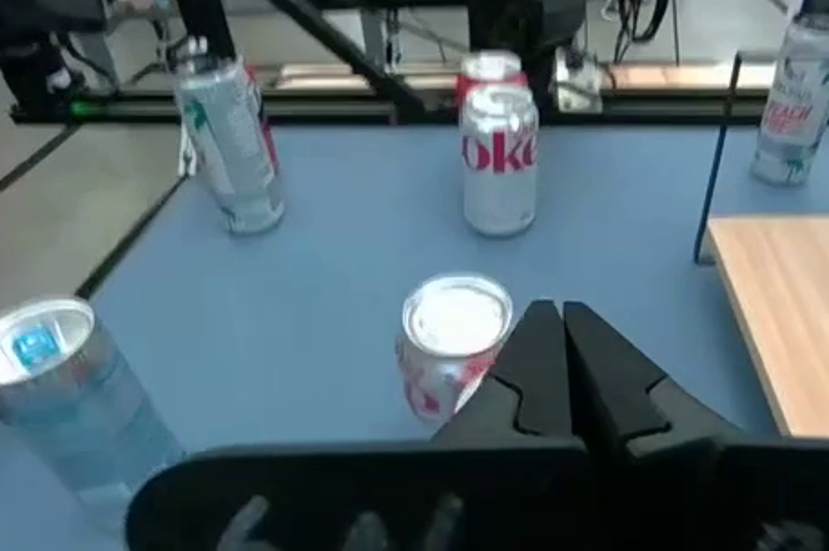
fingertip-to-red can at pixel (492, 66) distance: 44 centimetres
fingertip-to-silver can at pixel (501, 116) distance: 37 centimetres
